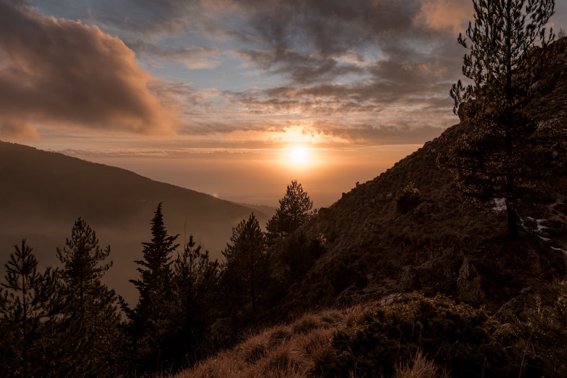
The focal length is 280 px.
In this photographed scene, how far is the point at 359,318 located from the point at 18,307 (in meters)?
12.9

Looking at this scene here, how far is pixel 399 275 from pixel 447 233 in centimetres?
441

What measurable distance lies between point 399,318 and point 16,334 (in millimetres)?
14217

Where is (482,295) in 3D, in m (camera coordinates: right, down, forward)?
(9.19, 4.93, 12.91)

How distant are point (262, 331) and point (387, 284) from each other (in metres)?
10.6

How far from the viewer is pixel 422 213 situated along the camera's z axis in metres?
22.5

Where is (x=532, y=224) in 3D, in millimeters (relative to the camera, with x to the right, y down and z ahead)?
(14295, 2054, 16062)

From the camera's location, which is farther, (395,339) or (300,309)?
(300,309)

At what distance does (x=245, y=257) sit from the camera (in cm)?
2550

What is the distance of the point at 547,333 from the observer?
423cm

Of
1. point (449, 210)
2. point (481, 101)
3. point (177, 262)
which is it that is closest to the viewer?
point (481, 101)

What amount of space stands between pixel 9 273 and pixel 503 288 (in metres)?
20.7

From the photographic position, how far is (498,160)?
14000 millimetres

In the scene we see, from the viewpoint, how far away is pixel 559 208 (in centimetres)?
1709

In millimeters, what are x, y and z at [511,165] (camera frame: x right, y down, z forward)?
(11149, -1163, 13648)

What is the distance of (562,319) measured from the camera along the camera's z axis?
163 inches

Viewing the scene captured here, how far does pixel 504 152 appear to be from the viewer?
1405 cm

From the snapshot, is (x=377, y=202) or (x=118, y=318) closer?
(x=118, y=318)

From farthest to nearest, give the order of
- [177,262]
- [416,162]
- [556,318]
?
[416,162], [177,262], [556,318]

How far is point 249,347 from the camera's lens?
7367 millimetres

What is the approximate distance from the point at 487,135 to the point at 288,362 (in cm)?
1476

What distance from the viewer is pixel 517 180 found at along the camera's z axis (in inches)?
540

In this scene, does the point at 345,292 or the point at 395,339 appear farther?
the point at 345,292
